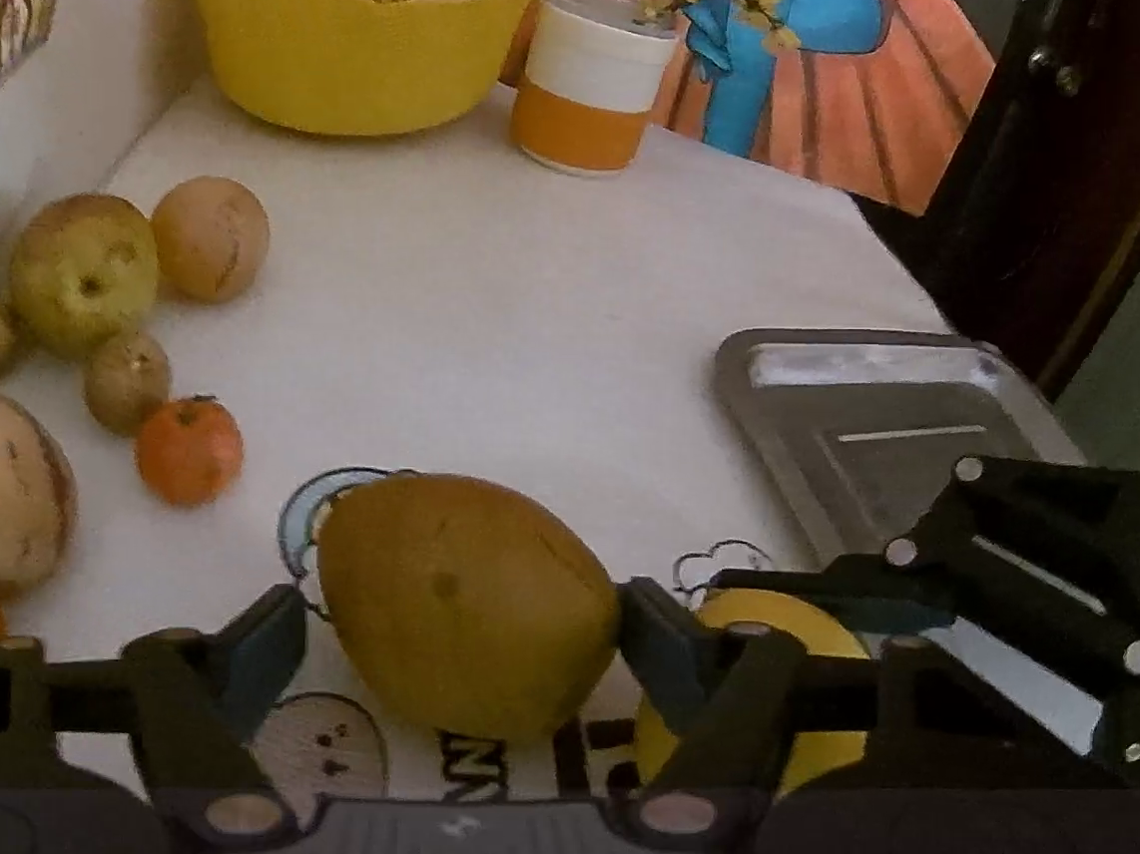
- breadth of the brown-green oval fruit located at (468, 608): 6 centimetres
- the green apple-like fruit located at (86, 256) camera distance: 19 centimetres
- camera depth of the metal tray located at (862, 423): 28 centimetres
